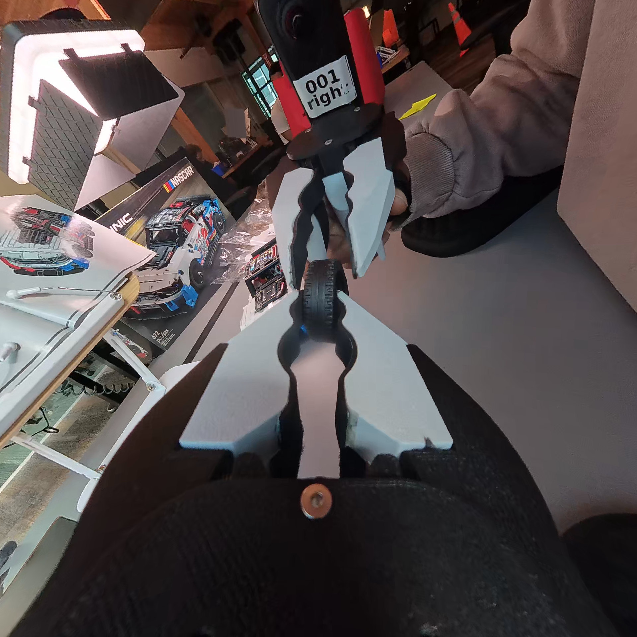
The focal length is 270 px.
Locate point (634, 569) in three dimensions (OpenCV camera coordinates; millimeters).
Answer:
(125, 100, 106)

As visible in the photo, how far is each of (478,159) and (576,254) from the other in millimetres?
122

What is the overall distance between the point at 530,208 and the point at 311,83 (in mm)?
261

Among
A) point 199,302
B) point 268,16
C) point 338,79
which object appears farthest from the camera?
point 199,302

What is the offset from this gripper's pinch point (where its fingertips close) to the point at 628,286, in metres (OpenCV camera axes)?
(0.198, -0.006, 0.018)

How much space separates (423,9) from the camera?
375.5 centimetres

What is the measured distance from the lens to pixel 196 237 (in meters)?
0.644

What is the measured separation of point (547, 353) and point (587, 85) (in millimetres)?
180

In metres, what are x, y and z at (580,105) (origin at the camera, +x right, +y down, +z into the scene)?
(0.183, -0.149, 0.187)

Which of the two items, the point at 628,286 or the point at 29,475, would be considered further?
the point at 29,475

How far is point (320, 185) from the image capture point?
0.180 meters

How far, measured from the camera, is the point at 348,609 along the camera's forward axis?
0.126 ft

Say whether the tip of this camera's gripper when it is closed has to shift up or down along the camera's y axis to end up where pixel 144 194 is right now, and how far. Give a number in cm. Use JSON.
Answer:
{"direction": "up", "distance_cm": 24.8}

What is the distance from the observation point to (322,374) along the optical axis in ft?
0.958

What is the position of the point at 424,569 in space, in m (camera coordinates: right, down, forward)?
(0.017, 0.040, 0.042)

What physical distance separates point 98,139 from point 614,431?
62.5 cm

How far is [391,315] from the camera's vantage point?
0.296 m

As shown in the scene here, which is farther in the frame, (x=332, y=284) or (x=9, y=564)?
(x=9, y=564)

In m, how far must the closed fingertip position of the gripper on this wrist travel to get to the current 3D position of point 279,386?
0.082

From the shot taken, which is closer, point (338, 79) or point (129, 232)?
point (338, 79)

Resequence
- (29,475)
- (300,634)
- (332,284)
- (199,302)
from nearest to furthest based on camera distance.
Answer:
1. (300,634)
2. (332,284)
3. (199,302)
4. (29,475)

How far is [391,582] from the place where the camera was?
0.135ft

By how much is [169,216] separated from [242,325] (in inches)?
15.92

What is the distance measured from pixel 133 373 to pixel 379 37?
3.172 meters

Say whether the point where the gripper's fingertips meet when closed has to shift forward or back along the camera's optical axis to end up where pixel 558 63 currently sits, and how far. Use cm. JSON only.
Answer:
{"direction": "forward", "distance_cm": 6.9}

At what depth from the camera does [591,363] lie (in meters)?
0.171

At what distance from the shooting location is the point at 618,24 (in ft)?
0.487
